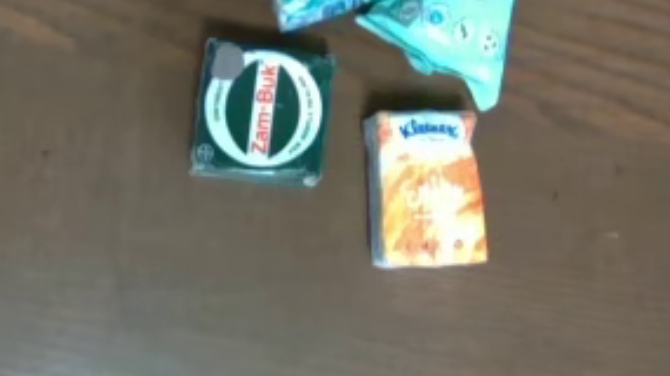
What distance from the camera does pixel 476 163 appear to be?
40.7 cm

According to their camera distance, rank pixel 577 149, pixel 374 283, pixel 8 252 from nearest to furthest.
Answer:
pixel 8 252, pixel 374 283, pixel 577 149

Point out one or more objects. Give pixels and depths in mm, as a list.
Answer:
- green box (264, 111): 363 mm
- orange pack (431, 186): 365 mm

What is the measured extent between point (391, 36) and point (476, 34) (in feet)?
0.131

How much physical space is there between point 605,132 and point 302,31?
0.555 ft

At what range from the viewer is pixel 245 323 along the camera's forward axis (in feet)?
1.220

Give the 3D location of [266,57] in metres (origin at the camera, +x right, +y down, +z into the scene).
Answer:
(-0.033, -0.061, 0.365)

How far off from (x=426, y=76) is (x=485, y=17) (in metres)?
0.043

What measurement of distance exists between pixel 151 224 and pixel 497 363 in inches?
7.41

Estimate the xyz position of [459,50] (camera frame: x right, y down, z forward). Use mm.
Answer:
(58, -65, 380)

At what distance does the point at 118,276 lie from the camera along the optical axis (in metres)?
0.362

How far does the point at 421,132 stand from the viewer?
14.48 inches

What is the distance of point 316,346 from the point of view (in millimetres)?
377

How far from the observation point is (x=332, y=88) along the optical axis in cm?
39.6

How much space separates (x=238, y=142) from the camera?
14.11 inches

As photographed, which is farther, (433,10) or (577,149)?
(577,149)

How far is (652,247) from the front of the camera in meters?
0.421

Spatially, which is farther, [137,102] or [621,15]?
[621,15]
